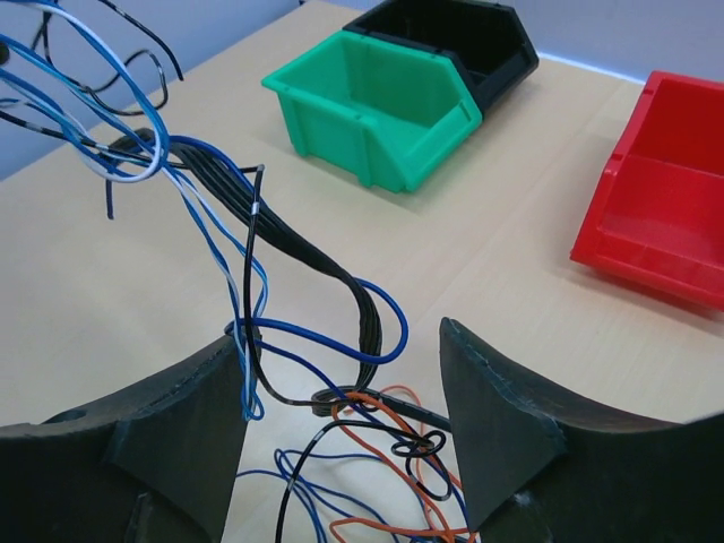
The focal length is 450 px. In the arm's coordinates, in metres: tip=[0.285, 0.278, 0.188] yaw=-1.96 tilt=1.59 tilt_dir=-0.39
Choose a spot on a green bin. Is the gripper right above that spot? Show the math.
Green bin: at (373, 106)
Spot straight below the gripper: (389, 483)
Error right in the picture ≈ 0.003 m
Error up in the picture ≈ 0.398 m
Picture right, in the arm's axes = (cos(yaw), sin(yaw)) = (cos(-1.96), sin(-1.96)) = (-0.379, -0.925)
Picture up, in the arm's axes = (-sin(yaw), cos(yaw)) = (0.925, -0.379)
Move = error right × picture right + error up × picture up = 0.003 × (-0.379, -0.925) + 0.398 × (0.925, -0.379) = (0.367, -0.154) m
New position = tip + move = (0.285, 0.278) + (0.367, -0.154) = (0.652, 0.124) m
Length of the move = √(0.367² + (-0.154)²) = 0.398 m
Lined up (within 0.02 m)? 0.398 ≥ 0.02, so no
